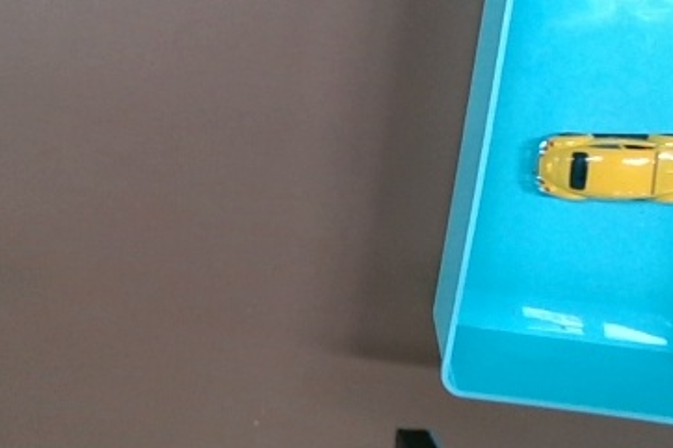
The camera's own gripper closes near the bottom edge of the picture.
The arm brings its fingertips to the yellow beetle car at (580, 166) by translating the gripper 24.8 centimeters to the right, 3.3 centimeters up and 32.6 centimeters forward.
